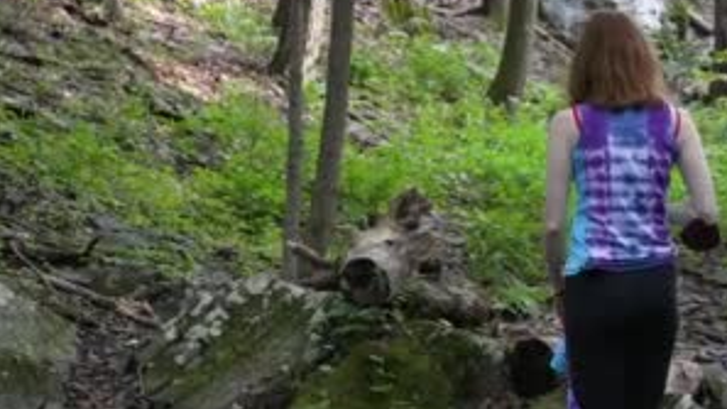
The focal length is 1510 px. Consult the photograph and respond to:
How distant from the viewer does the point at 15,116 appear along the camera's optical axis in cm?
1300

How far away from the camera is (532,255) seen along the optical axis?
499 inches

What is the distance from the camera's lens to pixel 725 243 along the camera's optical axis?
14.3m

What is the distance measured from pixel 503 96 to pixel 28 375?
13.8 m

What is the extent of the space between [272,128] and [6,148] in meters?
4.45

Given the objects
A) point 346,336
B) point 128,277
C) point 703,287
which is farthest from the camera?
point 703,287

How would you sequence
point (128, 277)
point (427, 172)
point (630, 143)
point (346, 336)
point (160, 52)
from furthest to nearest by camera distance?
point (160, 52)
point (427, 172)
point (128, 277)
point (346, 336)
point (630, 143)

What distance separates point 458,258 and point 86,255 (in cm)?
358

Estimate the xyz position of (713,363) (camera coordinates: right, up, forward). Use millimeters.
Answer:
(2294, -1045, 9943)

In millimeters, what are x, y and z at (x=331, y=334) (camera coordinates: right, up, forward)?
(-164, -667, 7736)

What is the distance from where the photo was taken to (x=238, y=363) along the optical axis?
782 cm

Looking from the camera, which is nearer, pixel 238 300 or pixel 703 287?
pixel 238 300

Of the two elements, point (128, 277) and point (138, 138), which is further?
point (138, 138)

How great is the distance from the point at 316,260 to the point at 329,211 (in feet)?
7.02

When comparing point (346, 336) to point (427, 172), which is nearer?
point (346, 336)

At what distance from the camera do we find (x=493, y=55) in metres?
24.2

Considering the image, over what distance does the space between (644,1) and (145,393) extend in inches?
879

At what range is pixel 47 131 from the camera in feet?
42.5

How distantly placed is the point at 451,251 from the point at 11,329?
5.12 metres

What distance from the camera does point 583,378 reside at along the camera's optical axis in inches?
206

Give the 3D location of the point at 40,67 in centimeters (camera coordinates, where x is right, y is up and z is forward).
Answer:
(-325, 138, 1511)

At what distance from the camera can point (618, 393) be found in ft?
17.1

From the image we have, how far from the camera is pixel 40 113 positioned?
13.3 m
